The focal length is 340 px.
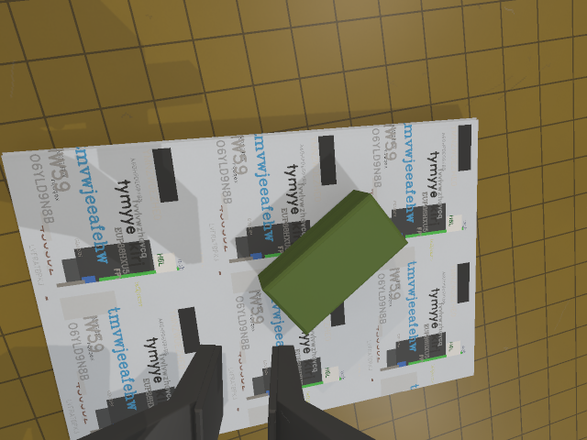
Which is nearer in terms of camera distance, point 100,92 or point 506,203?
point 100,92

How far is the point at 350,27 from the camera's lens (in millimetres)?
144

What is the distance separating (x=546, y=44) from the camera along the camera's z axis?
0.163 m

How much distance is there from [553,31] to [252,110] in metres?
0.150

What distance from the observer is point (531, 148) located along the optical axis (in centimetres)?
17.1

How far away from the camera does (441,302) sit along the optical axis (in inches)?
6.49

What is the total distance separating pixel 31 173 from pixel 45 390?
92 mm

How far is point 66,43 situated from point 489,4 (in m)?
0.177

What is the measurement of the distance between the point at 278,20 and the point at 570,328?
0.227 m

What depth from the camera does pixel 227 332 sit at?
5.73 inches

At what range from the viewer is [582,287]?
194 millimetres

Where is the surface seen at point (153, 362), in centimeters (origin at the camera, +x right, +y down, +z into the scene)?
(-5.8, 5.9, 14.1)

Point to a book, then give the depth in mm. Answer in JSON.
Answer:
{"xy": [202, 247], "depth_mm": 137}

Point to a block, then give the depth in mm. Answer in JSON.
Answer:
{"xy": [331, 259], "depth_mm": 128}

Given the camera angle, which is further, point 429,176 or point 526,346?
point 526,346

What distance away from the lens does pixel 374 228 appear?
0.424ft

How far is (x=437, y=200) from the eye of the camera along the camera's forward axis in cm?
15.5

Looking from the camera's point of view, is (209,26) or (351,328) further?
(351,328)

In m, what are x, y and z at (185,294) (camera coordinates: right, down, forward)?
(-0.044, 0.031, 0.139)
